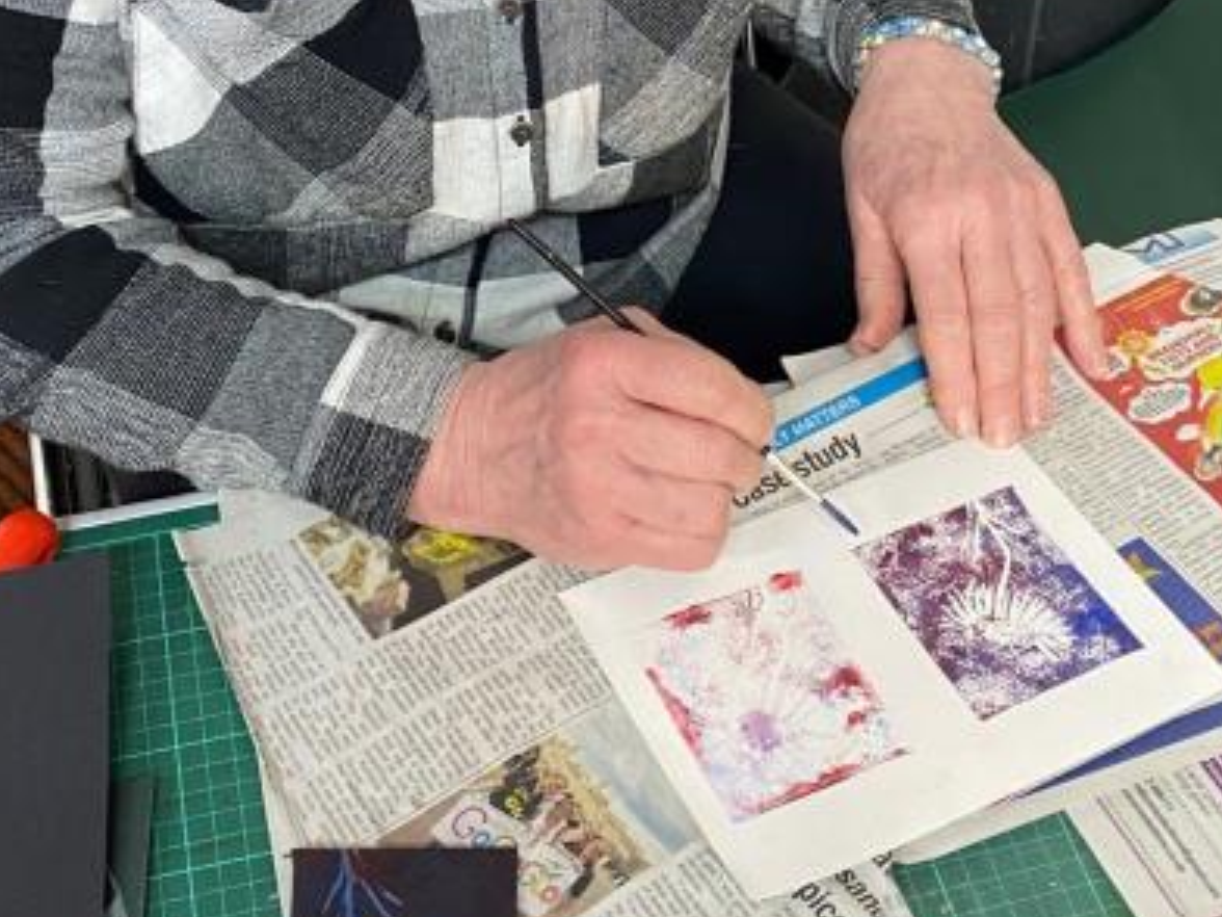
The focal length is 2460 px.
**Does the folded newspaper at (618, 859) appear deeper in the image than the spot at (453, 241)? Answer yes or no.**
No

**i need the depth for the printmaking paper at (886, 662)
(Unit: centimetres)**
98.7

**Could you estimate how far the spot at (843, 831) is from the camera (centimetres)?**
94.8

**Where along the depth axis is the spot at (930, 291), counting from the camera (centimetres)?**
109.1

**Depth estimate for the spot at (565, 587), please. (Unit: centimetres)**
102.9

